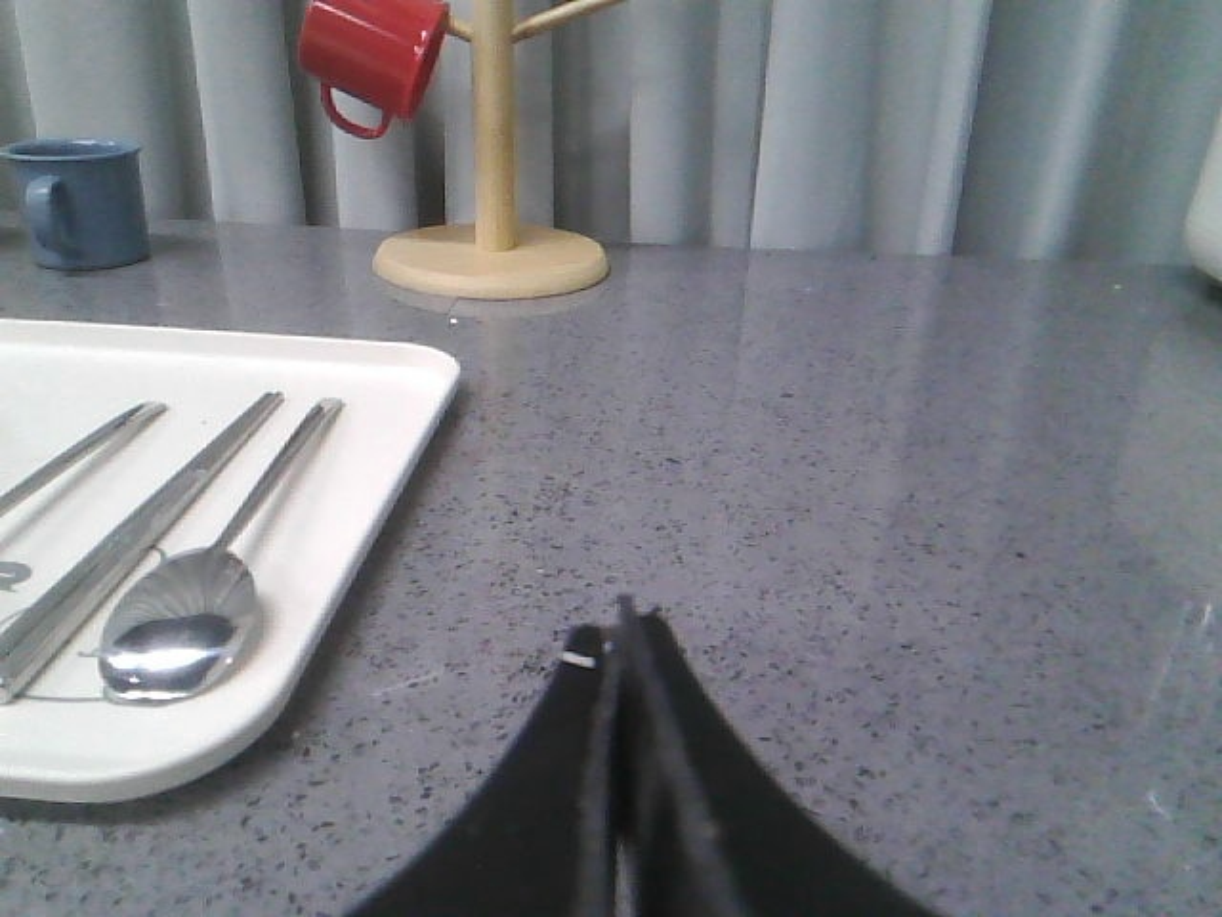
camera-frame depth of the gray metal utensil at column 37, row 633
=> roughly 25.4 cm
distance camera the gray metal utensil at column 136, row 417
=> roughly 37.9 cm
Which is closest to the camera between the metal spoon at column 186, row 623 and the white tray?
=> the metal spoon
